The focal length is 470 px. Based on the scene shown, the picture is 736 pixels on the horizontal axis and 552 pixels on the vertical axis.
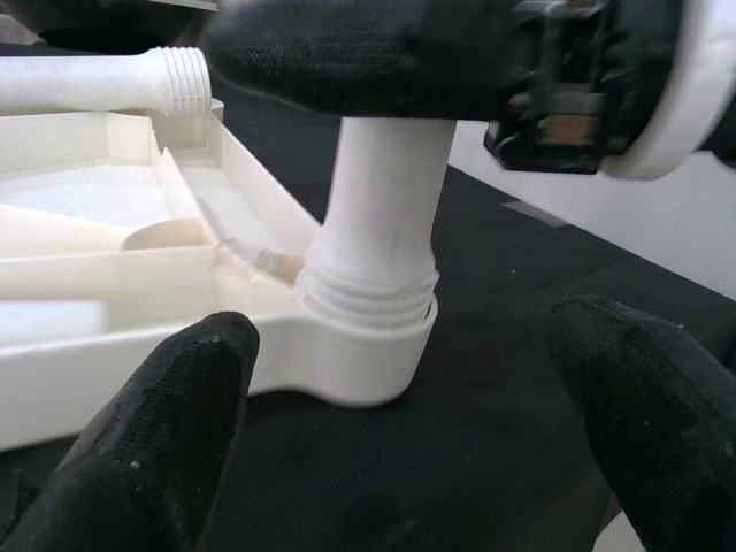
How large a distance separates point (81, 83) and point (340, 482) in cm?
35.6

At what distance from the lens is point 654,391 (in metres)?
0.068

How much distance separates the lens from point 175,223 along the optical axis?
203mm

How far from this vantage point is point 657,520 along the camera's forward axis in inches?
2.65

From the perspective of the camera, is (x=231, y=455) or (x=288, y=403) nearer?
(x=231, y=455)

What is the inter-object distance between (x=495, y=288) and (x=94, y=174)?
0.992 ft

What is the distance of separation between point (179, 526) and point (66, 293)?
138mm

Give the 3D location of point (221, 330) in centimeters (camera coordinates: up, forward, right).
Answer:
(-1.0, 8.8, -2.9)

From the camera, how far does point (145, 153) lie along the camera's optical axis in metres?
0.375

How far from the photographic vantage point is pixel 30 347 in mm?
135

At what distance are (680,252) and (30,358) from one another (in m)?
0.454

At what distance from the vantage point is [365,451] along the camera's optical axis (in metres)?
0.178

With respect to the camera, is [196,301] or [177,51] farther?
[177,51]

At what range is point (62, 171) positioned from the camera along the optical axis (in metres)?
0.343

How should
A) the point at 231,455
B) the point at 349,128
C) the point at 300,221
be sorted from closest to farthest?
the point at 231,455
the point at 349,128
the point at 300,221

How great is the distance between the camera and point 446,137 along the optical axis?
14.4 centimetres

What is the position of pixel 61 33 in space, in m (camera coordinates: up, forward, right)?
(0.435, 0.848, -0.564)

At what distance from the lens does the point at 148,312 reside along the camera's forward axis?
0.185 metres

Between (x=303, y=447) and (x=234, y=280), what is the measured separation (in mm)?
71

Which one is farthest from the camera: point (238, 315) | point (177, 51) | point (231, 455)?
point (177, 51)

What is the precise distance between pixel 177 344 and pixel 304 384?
4.47 inches

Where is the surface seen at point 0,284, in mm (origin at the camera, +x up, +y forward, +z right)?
(-3, 158, -126)

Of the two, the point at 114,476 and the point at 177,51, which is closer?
the point at 114,476
